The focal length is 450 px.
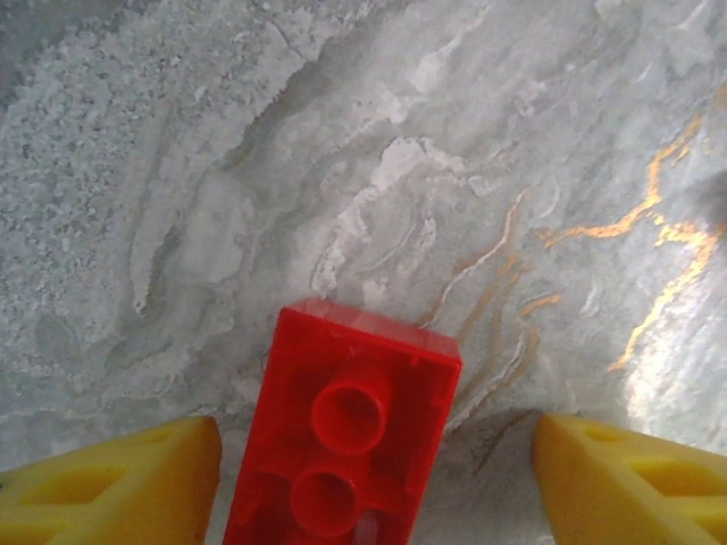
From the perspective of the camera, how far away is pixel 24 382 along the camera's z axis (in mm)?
110

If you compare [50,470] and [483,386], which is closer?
[50,470]

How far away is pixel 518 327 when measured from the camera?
9.3cm

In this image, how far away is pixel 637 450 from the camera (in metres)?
0.07

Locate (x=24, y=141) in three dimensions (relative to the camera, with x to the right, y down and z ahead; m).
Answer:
(-0.082, -0.031, 0.105)

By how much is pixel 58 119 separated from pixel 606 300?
129 millimetres

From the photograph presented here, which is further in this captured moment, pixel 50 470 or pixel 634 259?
pixel 634 259

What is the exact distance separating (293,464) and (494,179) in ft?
0.22

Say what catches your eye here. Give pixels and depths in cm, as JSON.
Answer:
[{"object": "table", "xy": [228, 170], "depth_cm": 9.9}, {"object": "red brick", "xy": [347, 443], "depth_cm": 7.6}]

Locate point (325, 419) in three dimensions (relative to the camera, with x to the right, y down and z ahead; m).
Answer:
(-0.008, 0.025, 0.077)

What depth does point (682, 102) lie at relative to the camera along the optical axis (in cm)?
8.6

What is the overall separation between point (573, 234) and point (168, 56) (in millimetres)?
96

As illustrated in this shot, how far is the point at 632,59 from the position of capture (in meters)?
0.09

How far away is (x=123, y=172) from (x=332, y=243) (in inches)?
2.05

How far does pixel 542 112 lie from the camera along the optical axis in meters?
0.09

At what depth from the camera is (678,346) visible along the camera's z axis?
8.9 cm

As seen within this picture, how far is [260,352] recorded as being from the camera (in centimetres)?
10.1
